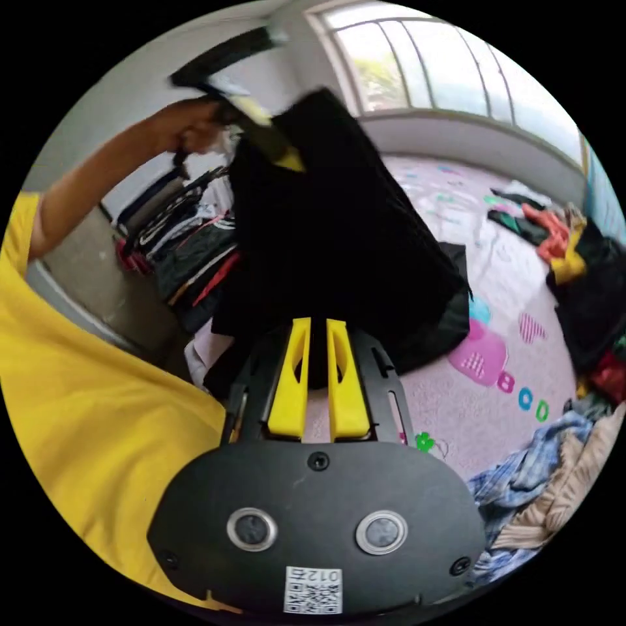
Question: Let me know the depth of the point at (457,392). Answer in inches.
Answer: 9.3

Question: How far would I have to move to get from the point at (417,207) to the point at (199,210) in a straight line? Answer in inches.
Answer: 38.0

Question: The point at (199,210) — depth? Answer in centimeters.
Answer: 69.8

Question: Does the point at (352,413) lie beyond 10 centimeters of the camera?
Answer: No

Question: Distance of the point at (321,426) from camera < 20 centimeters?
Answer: No

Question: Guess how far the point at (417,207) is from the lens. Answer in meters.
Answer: 0.566

